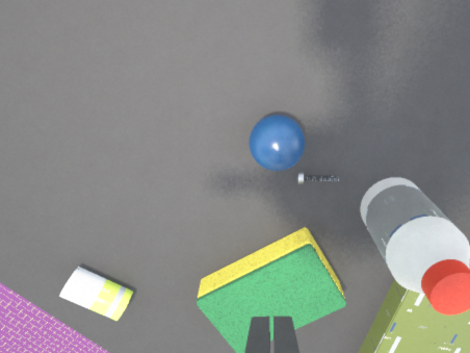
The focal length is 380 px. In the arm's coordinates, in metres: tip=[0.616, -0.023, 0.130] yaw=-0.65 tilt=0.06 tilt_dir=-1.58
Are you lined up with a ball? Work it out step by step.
Ball: at (277, 143)
Going straight down, the gripper lands at: (261, 152)
Error right in the picture ≈ 0.010 m
Error up in the picture ≈ 0.006 m
Picture right, in the arm's axes = (cos(yaw), sin(yaw)) = (cos(-0.65), sin(-0.65)) = (0.796, -0.605)
Picture up, in the arm's axes = (-sin(yaw), cos(yaw)) = (0.605, 0.796)
Move = error right × picture right + error up × picture up = 0.010 × (0.796, -0.605) + 0.006 × (0.605, 0.796) = (0.012, -0.001) m
New position = tip + move = (0.616, -0.023) + (0.012, -0.001) = (0.628, -0.024) m
Distance to move = √(0.012² + (-0.001)²) = 0.012 m
Lined up (within 0.02 m)? 0.012 < 0.02, so yes
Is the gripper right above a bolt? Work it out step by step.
Bolt: at (315, 178)
Going straight down, the gripper lands at: (261, 152)
Error right in the picture ≈ 0.042 m
Error up in the picture ≈ -0.034 m
Picture right, in the arm's axes = (cos(yaw), sin(yaw)) = (cos(-0.65), sin(-0.65)) = (0.796, -0.605)
Picture up, in the arm's axes = (-sin(yaw), cos(yaw)) = (0.605, 0.796)
Move = error right × picture right + error up × picture up = 0.042 × (0.796, -0.605) + (-0.034) × (0.605, 0.796) = (0.013, -0.052) m
New position = tip + move = (0.616, -0.023) + (0.013, -0.052) = (0.629, -0.075) m
Distance to move = √(0.013² + (-0.052)²) = 0.054 m
Lined up (within 0.02 m)? 0.054 ≥ 0.02, so no
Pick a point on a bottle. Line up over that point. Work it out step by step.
Bottle: at (420, 245)
Going straight down, the gripper lands at: (261, 152)
Error right in the picture ≈ 0.096 m
Error up in the picture ≈ -0.047 m
Picture right, in the arm's axes = (cos(yaw), sin(yaw)) = (cos(-0.65), sin(-0.65)) = (0.796, -0.605)
Picture up, in the arm's axes = (-sin(yaw), cos(yaw)) = (0.605, 0.796)
Move = error right × picture right + error up × picture up = 0.096 × (0.796, -0.605) + (-0.047) × (0.605, 0.796) = (0.048, -0.095) m
New position = tip + move = (0.616, -0.023) + (0.048, -0.095) = (0.664, -0.118) m
Distance to move = √(0.048² + (-0.095)²) = 0.106 m
Lined up before moving (within 0.02 m)? 0.106 ≥ 0.02, so no
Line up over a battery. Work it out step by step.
Battery: at (97, 294)
Going straight down, the gripper lands at: (261, 152)
Error right in the picture ≈ -0.136 m
Error up in the picture ≈ -0.123 m
Picture right, in the arm's axes = (cos(yaw), sin(yaw)) = (cos(-0.65), sin(-0.65)) = (0.796, -0.605)
Picture up, in the arm's axes = (-sin(yaw), cos(yaw)) = (0.605, 0.796)
Move = error right × picture right + error up × picture up = -0.136 × (0.796, -0.605) + (-0.123) × (0.605, 0.796) = (-0.183, -0.016) m
New position = tip + move = (0.616, -0.023) + (-0.183, -0.016) = (0.433, -0.039) m
Distance to move = √((-0.183)² + (-0.016)²) = 0.184 m
Lined up before moving (within 0.02 m)? 0.184 ≥ 0.02, so no
